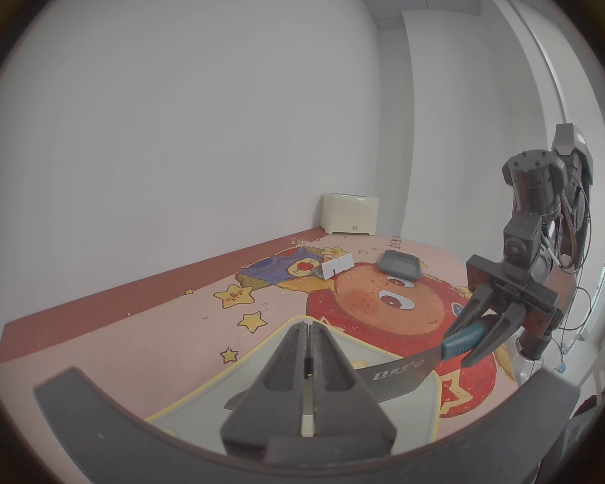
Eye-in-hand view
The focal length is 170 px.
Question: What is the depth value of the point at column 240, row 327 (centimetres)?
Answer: About 19.7 centimetres from the camera.

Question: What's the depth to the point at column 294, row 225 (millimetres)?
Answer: Depth: 622 millimetres.

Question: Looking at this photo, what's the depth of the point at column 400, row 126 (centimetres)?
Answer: Roughly 113.1 centimetres from the viewpoint.

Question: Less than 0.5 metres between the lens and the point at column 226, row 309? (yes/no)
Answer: yes

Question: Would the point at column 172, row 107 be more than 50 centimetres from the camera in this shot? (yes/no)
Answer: no

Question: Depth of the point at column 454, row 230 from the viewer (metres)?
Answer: Around 1.091 metres.

